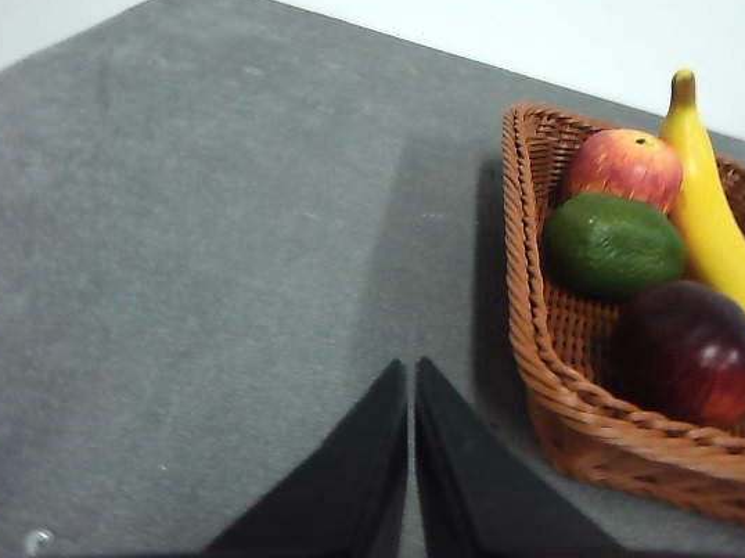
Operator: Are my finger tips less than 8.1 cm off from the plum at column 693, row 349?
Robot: no
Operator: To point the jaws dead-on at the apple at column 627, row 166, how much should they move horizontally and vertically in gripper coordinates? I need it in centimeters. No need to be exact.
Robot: Aligning the claw with the apple at column 627, row 166 in the gripper frame takes 13 cm right and 3 cm down.
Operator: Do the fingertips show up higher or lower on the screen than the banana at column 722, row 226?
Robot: The fingertips are lower in the picture.
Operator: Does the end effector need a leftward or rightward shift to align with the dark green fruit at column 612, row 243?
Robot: Confirmed: right.
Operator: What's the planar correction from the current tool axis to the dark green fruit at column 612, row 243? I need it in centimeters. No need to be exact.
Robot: It's 10 cm right and 5 cm down in the gripper's frame.
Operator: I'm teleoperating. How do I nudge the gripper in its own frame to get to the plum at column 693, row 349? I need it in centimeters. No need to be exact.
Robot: The fingertips will meet the plum at column 693, row 349 after a gripper-frame move of 11 cm right, 7 cm down and 12 cm forward.
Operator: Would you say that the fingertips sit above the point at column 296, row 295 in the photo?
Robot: No.
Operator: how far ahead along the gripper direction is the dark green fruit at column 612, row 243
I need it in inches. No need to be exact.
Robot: I'd say 8 in.
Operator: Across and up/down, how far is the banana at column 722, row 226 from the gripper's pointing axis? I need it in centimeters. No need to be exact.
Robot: Aligning the claw with the banana at column 722, row 226 in the gripper frame takes 18 cm right and 6 cm down.
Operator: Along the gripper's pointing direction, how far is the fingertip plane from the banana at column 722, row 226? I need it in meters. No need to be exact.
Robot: Estimated 0.25 m.
